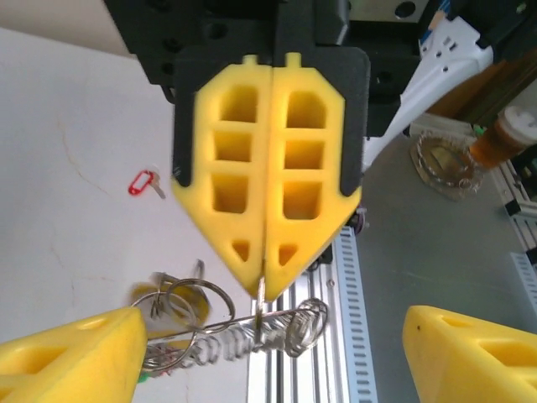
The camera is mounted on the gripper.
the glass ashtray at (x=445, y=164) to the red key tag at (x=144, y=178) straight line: 623 millimeters.
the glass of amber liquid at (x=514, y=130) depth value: 659 millimeters.
